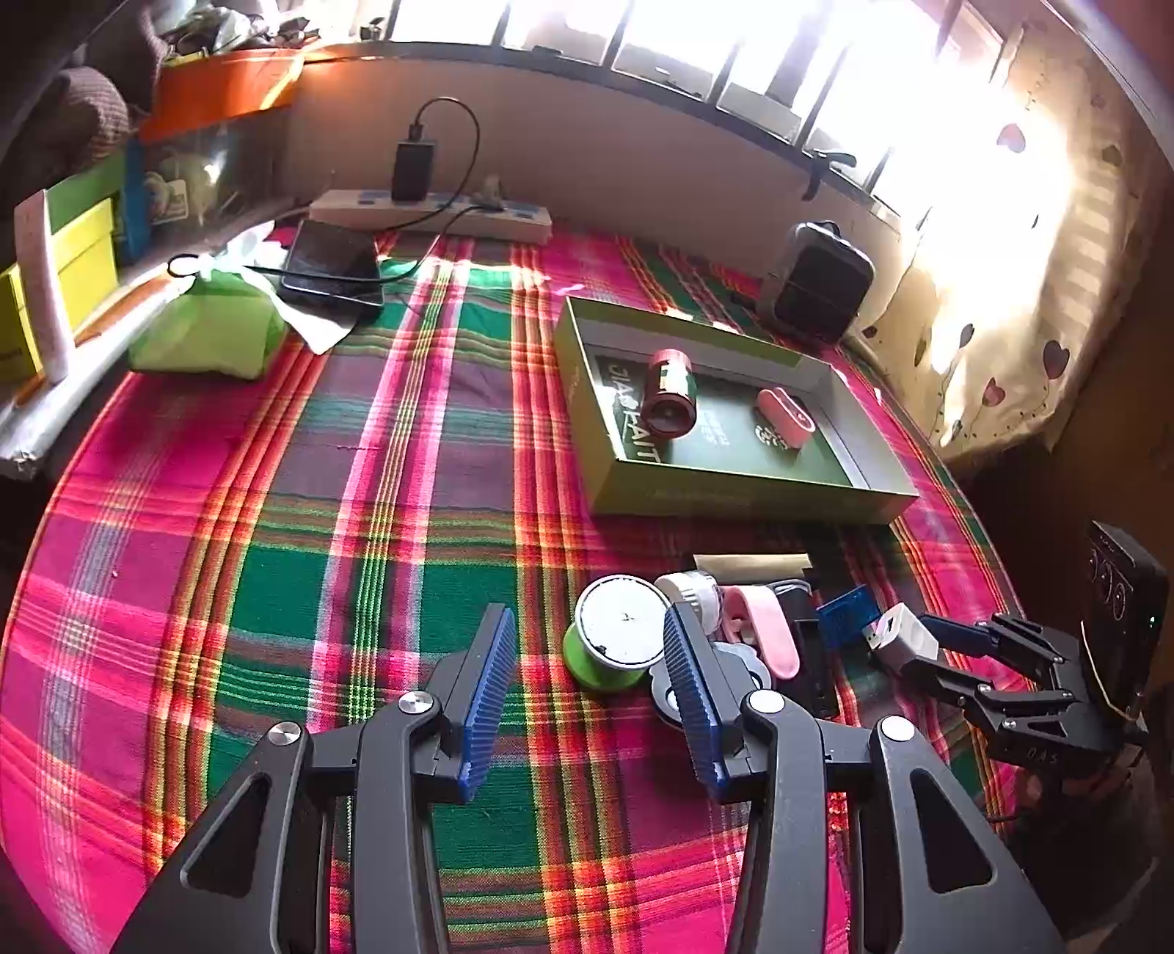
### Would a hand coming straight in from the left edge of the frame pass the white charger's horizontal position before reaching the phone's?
no

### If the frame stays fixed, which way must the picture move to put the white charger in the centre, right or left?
left

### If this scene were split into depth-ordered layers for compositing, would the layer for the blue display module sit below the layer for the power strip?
no

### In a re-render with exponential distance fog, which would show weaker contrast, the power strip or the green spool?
the power strip

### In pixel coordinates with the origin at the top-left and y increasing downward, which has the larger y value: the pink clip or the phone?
the pink clip

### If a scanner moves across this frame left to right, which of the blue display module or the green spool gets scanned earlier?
the green spool

